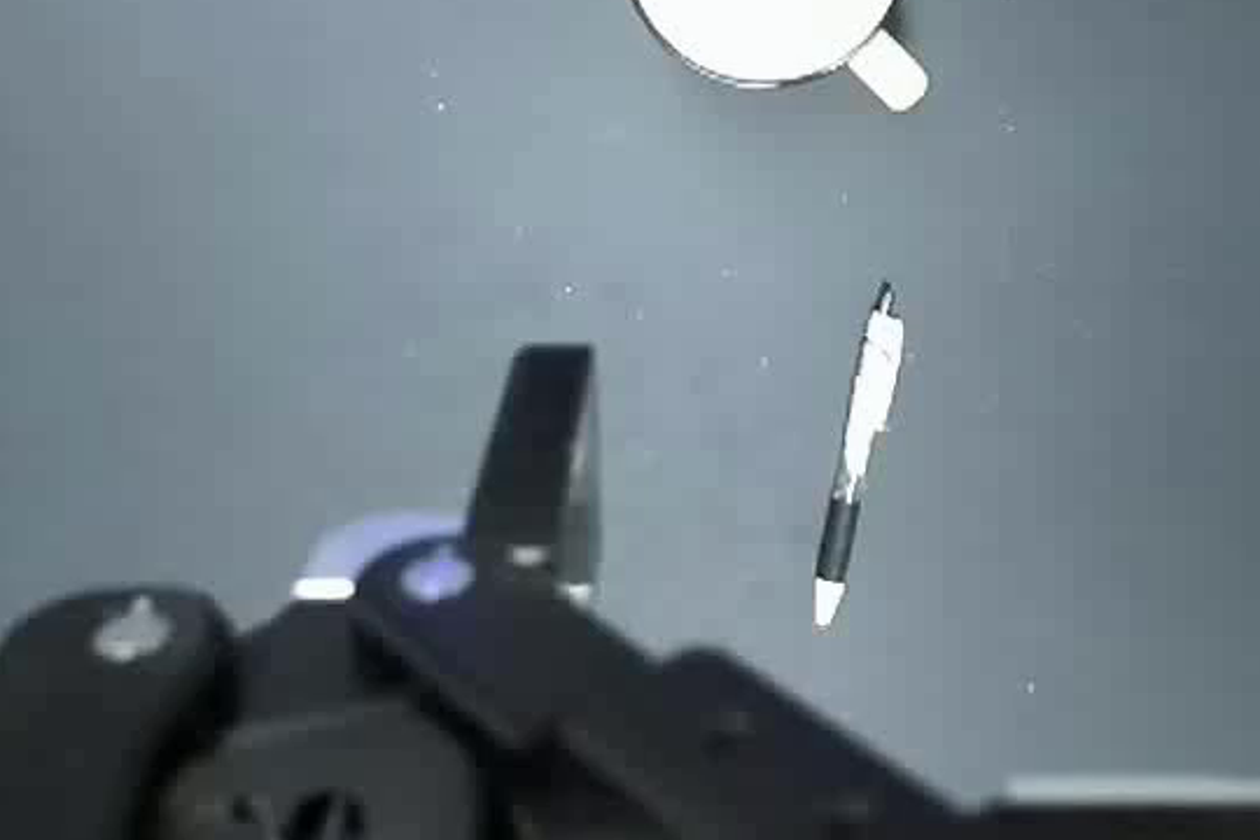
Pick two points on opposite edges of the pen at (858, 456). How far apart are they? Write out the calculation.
Real size ≈ 14.0 cm
Edges: (822, 625), (893, 294)
Size in pixels = √((893 − 822)² + (625 − 294)²) = 339 px
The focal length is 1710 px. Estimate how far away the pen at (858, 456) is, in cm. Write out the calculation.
Depth = focal length × real size / size in pixels = 1710 × 14.0 / 339 = 70.6 cm
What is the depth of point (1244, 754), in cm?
72.5
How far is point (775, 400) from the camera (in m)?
0.68
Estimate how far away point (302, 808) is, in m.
0.11
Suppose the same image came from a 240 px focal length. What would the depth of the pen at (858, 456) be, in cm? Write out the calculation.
Depth = focal length × real size / size in pixels = 240 × 14.0 / 339 = 9.9 cm
